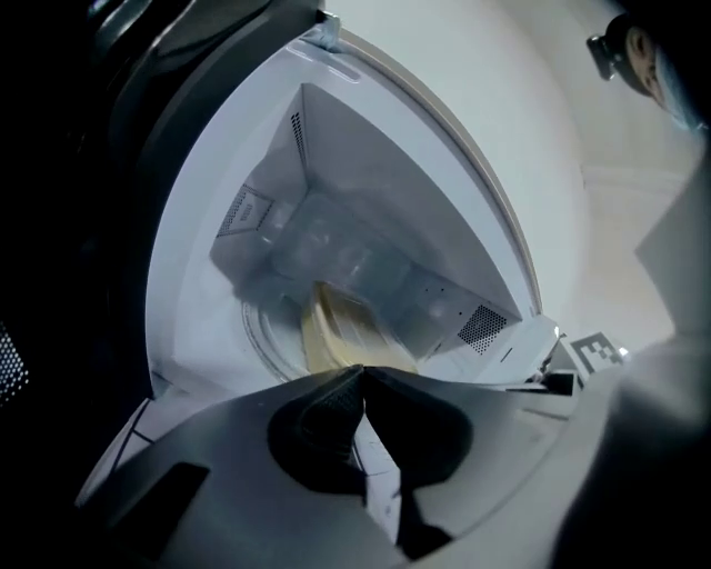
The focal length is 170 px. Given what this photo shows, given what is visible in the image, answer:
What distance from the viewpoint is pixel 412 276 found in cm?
37.1

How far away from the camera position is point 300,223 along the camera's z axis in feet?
1.005

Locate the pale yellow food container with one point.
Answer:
(332, 335)

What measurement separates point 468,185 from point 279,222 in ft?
0.936

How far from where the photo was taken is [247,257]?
212 millimetres

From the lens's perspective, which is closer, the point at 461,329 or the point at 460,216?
the point at 460,216

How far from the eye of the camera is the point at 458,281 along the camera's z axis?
23.9 cm

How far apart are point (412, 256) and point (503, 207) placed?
0.852 feet

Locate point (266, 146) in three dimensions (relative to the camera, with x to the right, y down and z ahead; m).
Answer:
(-0.046, -0.069, 0.064)

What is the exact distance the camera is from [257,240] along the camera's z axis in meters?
0.242

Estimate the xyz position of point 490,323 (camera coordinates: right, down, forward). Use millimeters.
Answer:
(175, 53, 185)

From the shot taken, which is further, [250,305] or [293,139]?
[250,305]

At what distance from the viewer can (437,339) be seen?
242 mm

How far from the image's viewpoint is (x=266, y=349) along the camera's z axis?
0.133 m

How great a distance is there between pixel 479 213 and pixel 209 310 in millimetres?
221

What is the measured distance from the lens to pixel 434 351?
23.4 cm

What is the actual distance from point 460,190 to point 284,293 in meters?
0.258

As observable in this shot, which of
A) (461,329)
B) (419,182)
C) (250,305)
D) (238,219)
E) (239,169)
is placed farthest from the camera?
(461,329)
